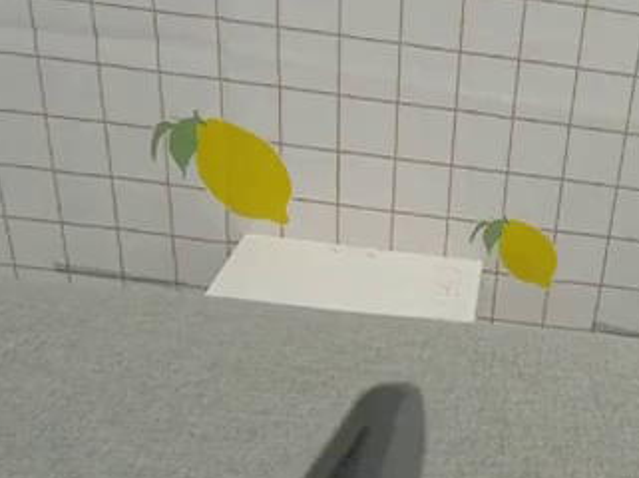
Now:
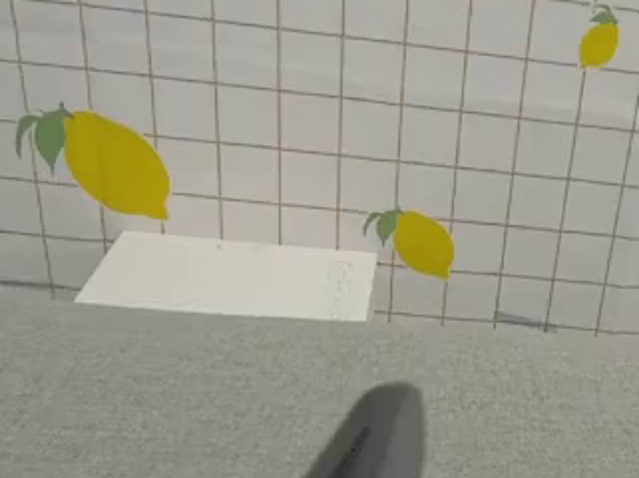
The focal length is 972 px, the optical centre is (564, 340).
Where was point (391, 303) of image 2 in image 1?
[494, 310]
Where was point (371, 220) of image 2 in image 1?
[478, 228]
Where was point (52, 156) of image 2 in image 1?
[184, 160]
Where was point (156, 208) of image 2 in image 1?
[277, 212]
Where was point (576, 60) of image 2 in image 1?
out of view
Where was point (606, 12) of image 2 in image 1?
out of view
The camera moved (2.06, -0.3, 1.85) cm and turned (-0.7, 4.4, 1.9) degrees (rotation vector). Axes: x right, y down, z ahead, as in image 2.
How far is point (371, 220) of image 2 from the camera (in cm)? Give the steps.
In image 1: (478, 228)
Lens distortion: small
Corrected for the turn = (478, 228) rotated by (0.7, -4.4, -1.9) degrees = (398, 219)
Disparity in x = 398 − 371 = 27 px
Pixels from centre = 398 − 564 = -166 px
Depth = (focal length × move right − pixels from centre × move ahead) ÷ disparity = (972 × 2.06 − (-166) × 1.85) ÷ 27 = (2002.32 − (-307.1)) ÷ 27 = 2309.42 ÷ 27 = 85.5 cm
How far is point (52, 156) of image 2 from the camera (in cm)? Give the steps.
In image 1: (184, 160)
Lens distortion: small
Corrected for the turn = (184, 160) rotated by (0.7, -4.4, -1.9) degrees = (88, 156)
Disparity in x = 88 − 52 = 36 px
Pixels from centre = 88 − 564 = -476 px
Depth = (focal length × move right − pixels from centre × move ahead) ÷ disparity = (972 × 2.06 − (-476) × 1.85) ÷ 36 = (2002.32 − (-880.6)) ÷ 36 = 2882.92 ÷ 36 = 80.1 cm
